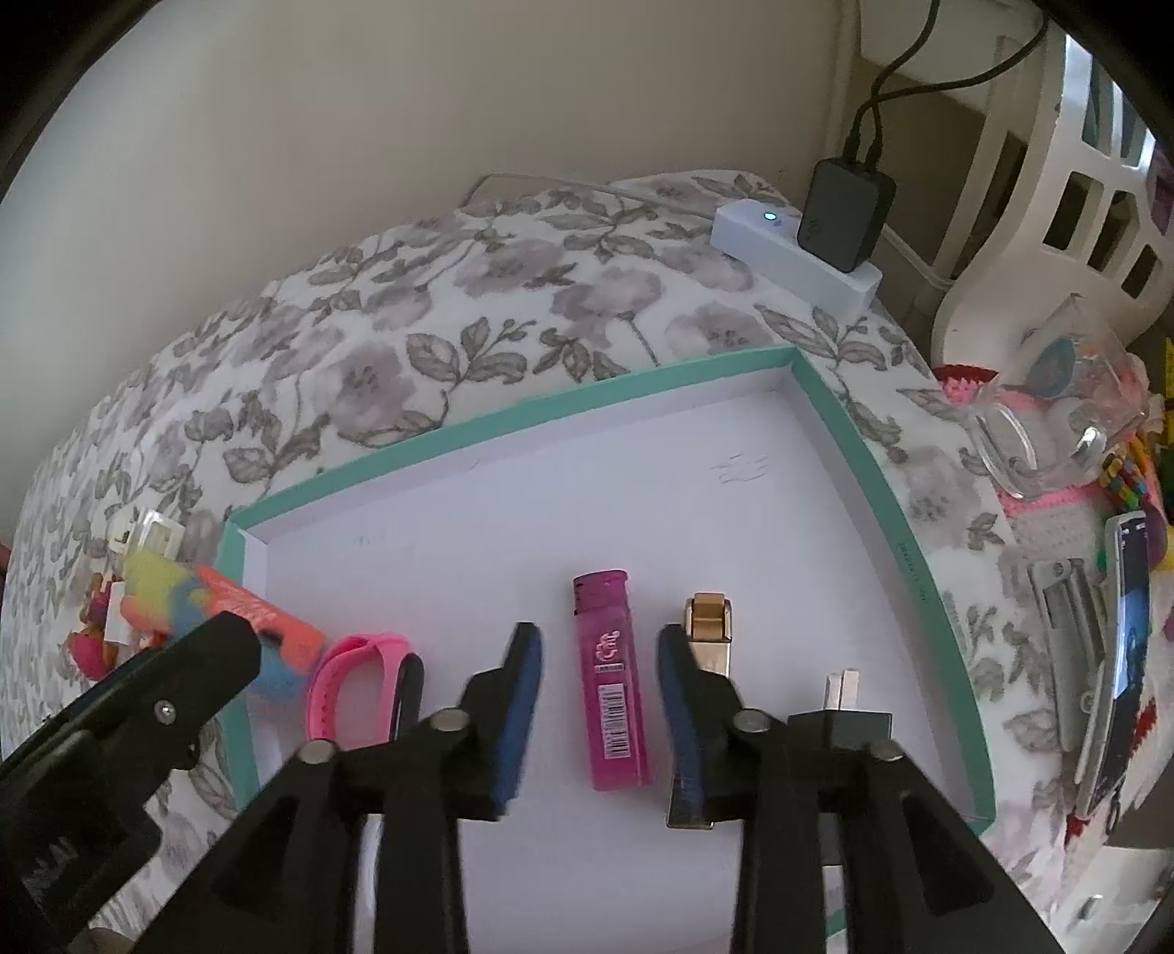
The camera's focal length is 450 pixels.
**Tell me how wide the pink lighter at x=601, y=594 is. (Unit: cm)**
About 1.9 cm across.

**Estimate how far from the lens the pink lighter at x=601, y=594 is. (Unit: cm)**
It's 16.3 cm away.

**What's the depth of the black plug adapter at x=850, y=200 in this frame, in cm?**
17.3 cm or so.

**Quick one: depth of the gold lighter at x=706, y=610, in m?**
I'd estimate 0.148 m.

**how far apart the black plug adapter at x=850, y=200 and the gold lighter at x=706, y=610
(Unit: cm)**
About 23.1 cm.

